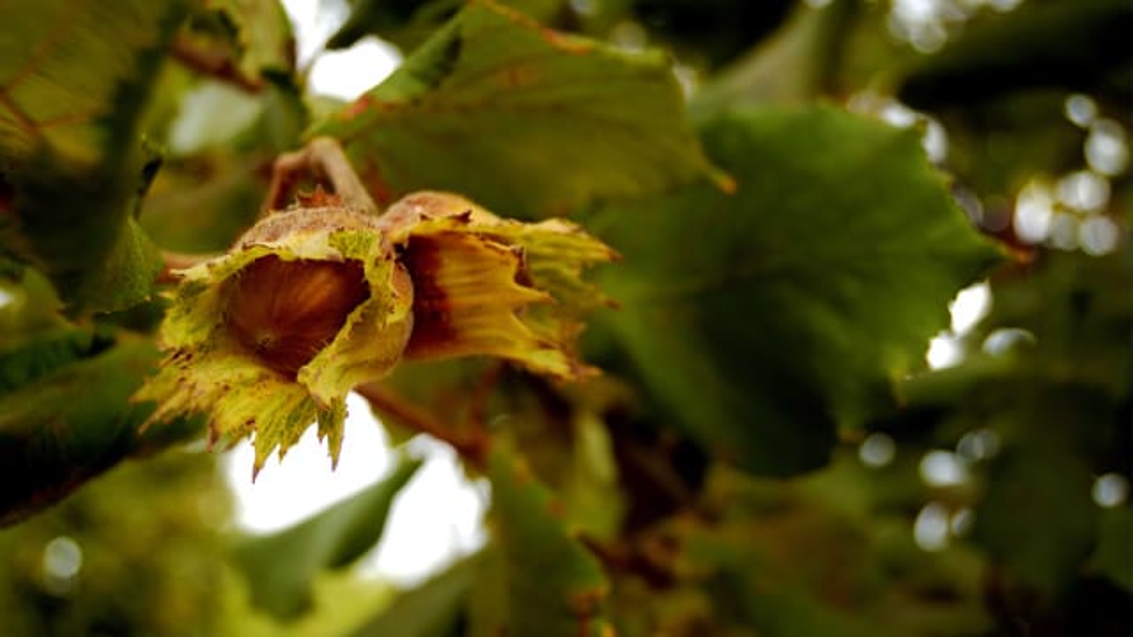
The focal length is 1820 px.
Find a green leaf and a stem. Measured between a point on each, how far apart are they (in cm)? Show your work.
Green leaf: pixel (790, 282), depth ≈ 27.3 cm
Stem: pixel (425, 422), depth ≈ 27.8 cm
Offset in the image plane ≈ 5.9 cm
Depth offset = 27.8 − 27.3 = 0.5 cm
Distance = √(offset in the image plane² + depth offset²) = √(5.9² + 0.5²) = 5.9 cm
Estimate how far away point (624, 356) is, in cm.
29.7
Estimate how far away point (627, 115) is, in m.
0.24
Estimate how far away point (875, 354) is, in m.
0.26
